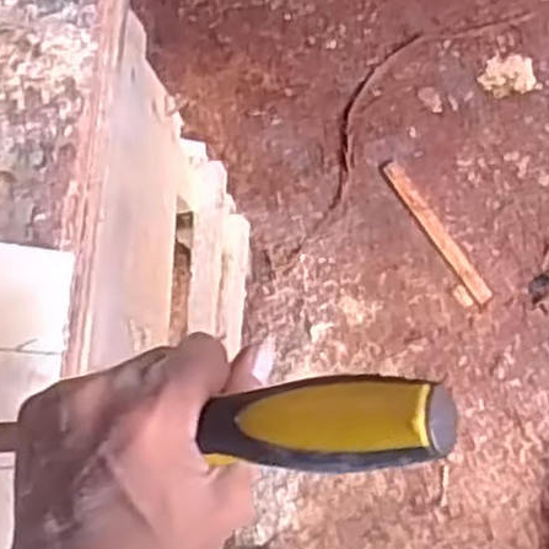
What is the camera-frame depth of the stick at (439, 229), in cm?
130.4
